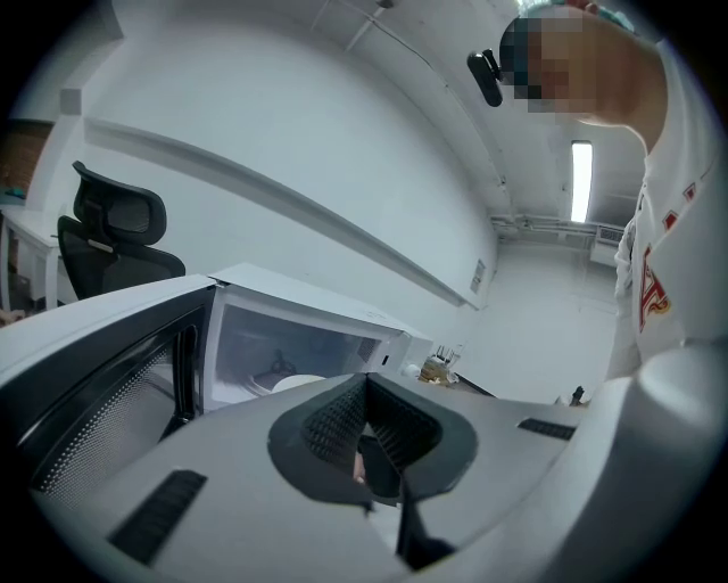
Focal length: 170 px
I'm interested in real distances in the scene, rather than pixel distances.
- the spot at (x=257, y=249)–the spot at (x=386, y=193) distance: 1.1m.
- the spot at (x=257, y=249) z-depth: 1.1m.
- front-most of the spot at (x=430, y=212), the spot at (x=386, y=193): The spot at (x=386, y=193).
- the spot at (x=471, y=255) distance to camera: 2.4m.
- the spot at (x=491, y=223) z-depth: 2.6m.
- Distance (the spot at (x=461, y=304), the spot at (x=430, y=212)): 1.8m.
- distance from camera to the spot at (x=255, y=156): 0.8m.
